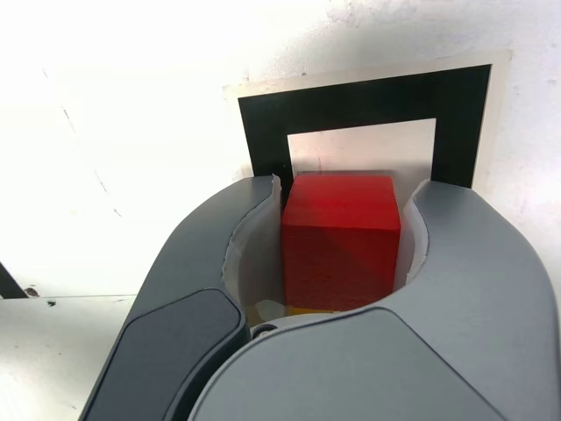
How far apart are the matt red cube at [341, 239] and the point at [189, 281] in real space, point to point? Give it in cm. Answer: I get 5.6 centimeters.
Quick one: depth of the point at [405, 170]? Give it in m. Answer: Its depth is about 0.151 meters.
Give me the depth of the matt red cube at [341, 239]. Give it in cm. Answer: Approximately 11.5 centimeters.
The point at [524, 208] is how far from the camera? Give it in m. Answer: Approximately 0.156 meters.
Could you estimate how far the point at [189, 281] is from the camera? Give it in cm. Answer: That's 7.9 centimeters.
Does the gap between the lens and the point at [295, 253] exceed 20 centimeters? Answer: No
